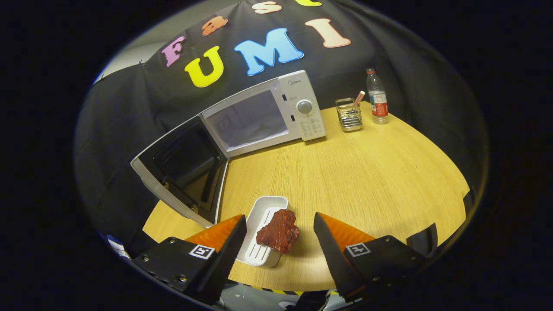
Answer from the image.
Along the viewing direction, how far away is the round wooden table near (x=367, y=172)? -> 256 mm
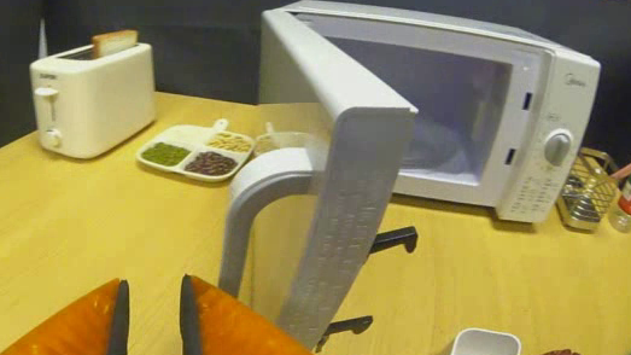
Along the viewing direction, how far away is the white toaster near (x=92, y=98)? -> 458 mm
